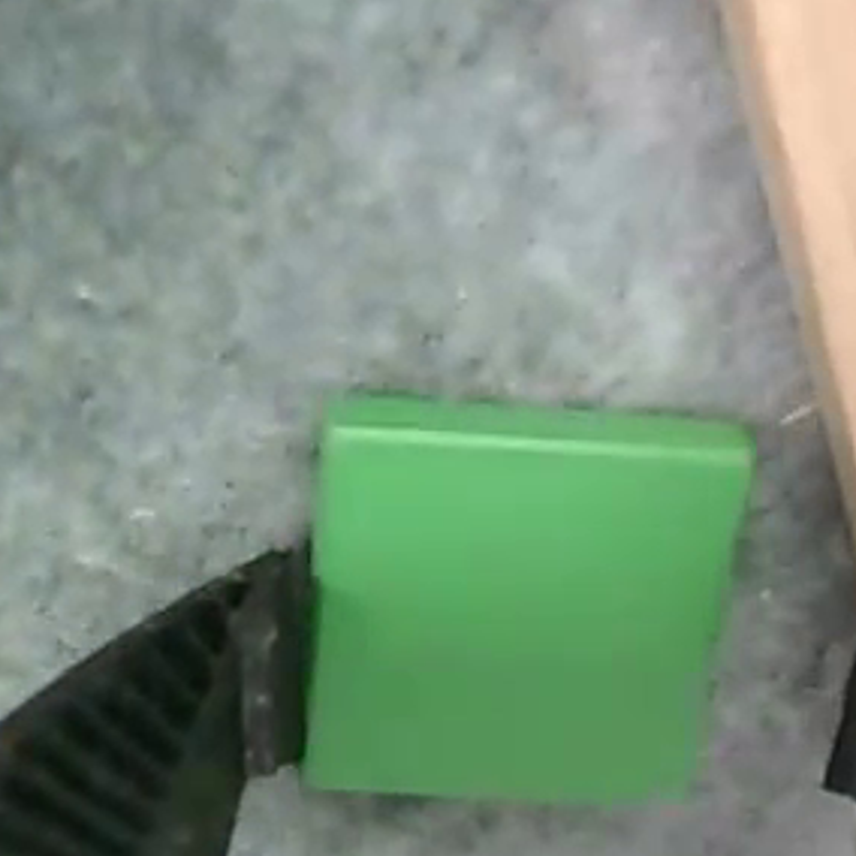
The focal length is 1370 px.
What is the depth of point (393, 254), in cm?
11.6
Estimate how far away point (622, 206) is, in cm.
11.6
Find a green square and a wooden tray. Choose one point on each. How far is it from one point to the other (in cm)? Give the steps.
Green square: at (522, 613), depth ≈ 12.4 cm
Wooden tray: at (809, 82), depth ≈ 10.7 cm
Offset across the image ≈ 4.9 cm
Depth offset = 12.4 − 10.7 = 1.7 cm
Straight-line distance = √(offset across the image² + depth offset²) = √(4.9² + 1.7²) = 5.2 cm
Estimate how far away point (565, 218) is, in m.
0.116
